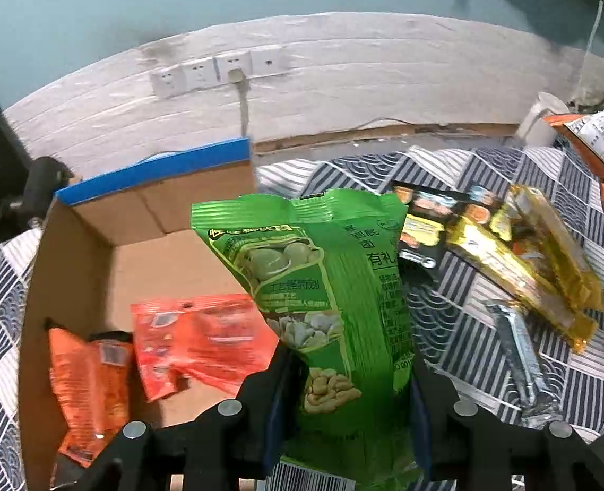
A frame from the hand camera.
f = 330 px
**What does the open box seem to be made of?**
Brown cardboard

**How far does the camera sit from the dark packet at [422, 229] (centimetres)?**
29.7

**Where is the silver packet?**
The silver packet is on the patterned cloth.

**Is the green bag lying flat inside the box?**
No, the gripper holds it.

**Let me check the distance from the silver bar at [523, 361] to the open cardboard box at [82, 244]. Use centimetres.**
48.5

